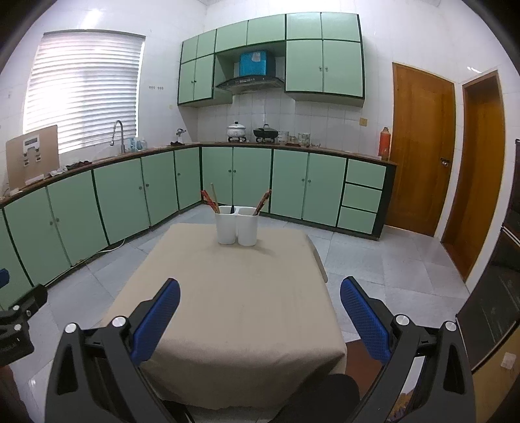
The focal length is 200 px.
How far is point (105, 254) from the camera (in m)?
1.36
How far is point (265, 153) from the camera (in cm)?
194.2
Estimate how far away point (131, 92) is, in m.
1.58
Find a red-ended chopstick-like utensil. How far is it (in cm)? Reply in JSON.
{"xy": [268, 194], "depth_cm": 61.3}
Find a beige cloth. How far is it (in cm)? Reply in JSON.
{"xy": [253, 325], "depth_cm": 40.3}
